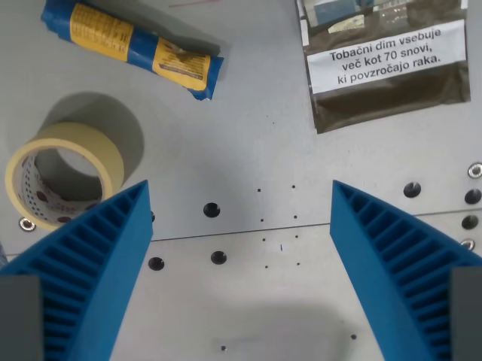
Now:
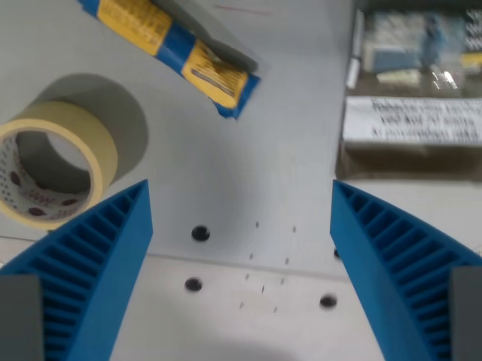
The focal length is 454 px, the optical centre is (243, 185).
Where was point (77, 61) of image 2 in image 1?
[67, 83]
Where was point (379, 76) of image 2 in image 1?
[329, 29]
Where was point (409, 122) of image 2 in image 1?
[369, 63]
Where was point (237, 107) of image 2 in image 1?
[208, 87]
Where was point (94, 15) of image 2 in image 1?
[68, 40]
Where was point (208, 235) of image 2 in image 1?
[219, 211]
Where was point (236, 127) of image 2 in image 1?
[213, 106]
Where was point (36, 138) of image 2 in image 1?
[51, 159]
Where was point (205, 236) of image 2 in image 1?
[216, 212]
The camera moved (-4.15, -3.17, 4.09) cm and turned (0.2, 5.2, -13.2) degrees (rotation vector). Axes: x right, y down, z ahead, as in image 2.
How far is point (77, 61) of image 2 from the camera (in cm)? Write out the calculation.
Same point in image 1: (67, 83)
Lens distortion: small
Without the rotation = (67, 83) rotated by (-0.2, -5.2, 13.2) degrees = (48, 37)
Disparity in x = 48 - 77 = -29 px
Pixels from centre = 48 - 243 = -195 px
Depth = (focal length * move right - pixels from centre * move ahead) / disparity = (454 * (-4.15) - (-195) * 4.09) / (-29) = (-1884.1 - (-797.55)) / (-29) = -1086.55 / (-29) = 37.5 cm
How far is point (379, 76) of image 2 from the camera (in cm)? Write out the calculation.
Same point in image 1: (329, 29)
Lens distortion: small
Without the rotation = (329, 29) rotated by (-0.2, -5.2, 13.2) degrees = (320, 52)
Disparity in x = 320 - 379 = -59 px
Pixels from centre = 320 - 243 = 77 px
Depth = (focal length * move right - pixels from centre * move ahead) / disparity = (454 * (-4.15) - 77 * 4.09) / (-59) = (-1884.1 - 314.93) / (-59) = -2199.03 / (-59) = 37.3 cm
